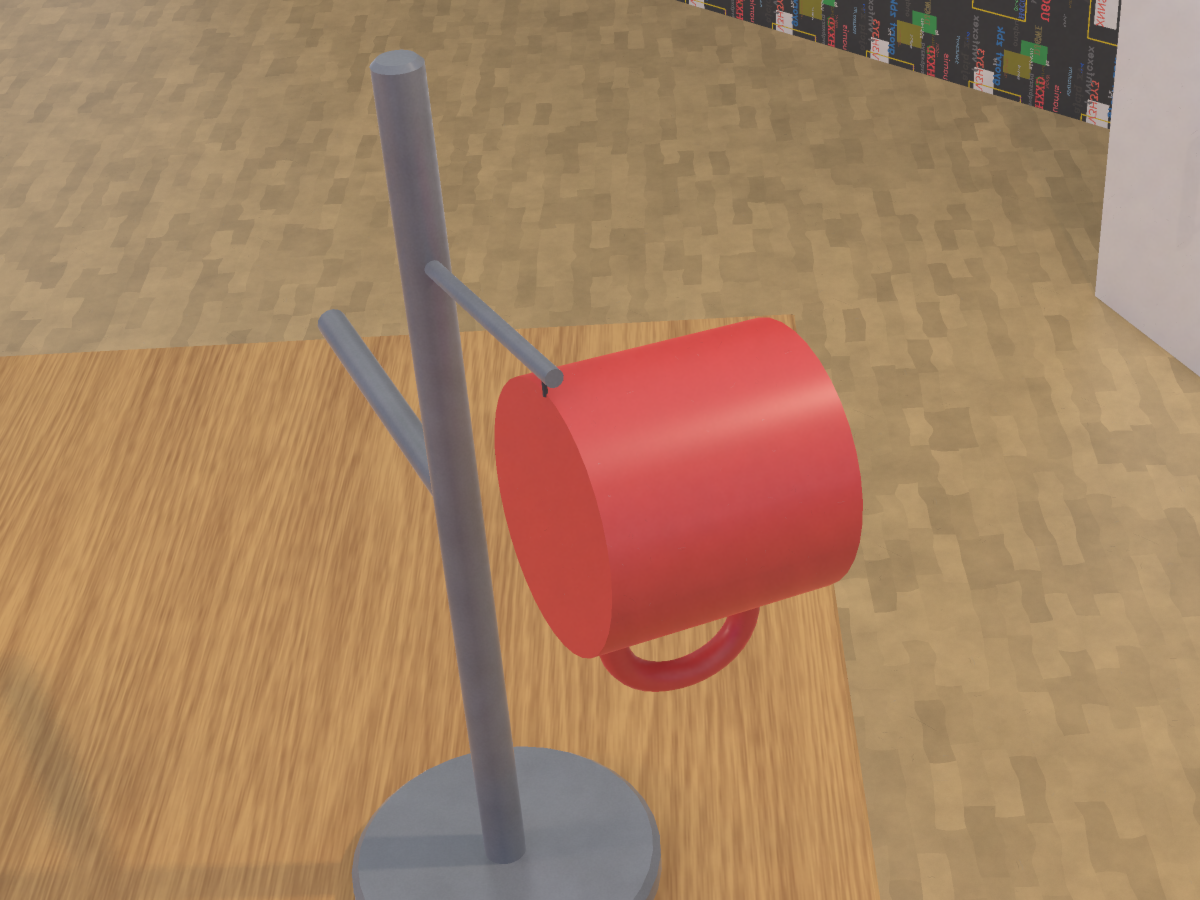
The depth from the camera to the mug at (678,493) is 52cm.
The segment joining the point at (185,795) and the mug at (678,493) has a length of 38cm.
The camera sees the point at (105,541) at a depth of 97cm.
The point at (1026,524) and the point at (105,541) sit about 140cm from each other.
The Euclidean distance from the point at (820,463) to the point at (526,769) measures 30cm.
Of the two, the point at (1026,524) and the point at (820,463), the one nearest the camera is the point at (820,463).
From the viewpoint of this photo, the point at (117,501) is 100cm away.
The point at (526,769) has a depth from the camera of 79cm.
